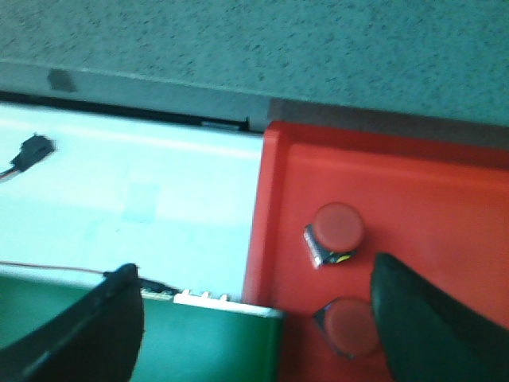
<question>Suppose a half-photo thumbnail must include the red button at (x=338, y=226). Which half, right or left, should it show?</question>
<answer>Right</answer>
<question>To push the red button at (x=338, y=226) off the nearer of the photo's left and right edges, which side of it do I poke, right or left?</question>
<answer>Left</answer>
